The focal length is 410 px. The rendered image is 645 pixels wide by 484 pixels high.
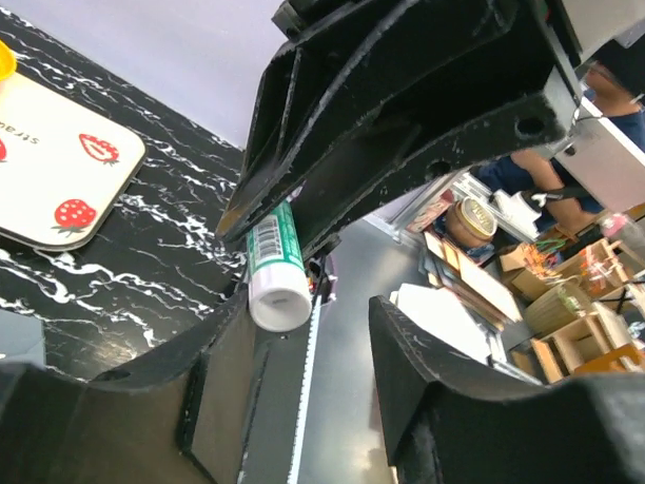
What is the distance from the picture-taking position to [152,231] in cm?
56.0

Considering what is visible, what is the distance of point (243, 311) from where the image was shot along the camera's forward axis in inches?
4.68

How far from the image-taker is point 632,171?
0.929m

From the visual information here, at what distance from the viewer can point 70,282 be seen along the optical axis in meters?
0.452

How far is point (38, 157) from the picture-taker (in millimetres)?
524

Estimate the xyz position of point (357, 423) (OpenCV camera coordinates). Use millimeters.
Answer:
(48, 245, 552)

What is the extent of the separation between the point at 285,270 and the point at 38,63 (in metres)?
0.722

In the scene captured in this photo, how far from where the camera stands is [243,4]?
69.2 centimetres

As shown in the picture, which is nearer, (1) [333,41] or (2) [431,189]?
(1) [333,41]

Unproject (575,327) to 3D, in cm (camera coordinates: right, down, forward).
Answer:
(161.5, 54.4, 260.2)

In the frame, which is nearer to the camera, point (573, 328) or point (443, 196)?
point (443, 196)

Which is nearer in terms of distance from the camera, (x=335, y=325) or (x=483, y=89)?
(x=483, y=89)

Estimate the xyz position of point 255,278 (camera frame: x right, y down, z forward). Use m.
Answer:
(-0.021, 0.012, 0.131)

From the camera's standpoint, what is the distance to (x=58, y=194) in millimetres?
506

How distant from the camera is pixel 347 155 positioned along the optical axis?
6.35 inches

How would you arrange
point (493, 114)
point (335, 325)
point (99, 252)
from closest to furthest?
point (493, 114)
point (99, 252)
point (335, 325)

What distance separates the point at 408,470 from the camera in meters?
0.081

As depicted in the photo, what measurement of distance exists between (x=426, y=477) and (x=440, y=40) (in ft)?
0.344

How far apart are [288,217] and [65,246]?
40.9 centimetres

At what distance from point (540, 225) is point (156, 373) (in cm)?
160.4

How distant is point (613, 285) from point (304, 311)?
367.2 centimetres

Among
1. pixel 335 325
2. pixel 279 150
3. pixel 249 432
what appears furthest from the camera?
pixel 335 325
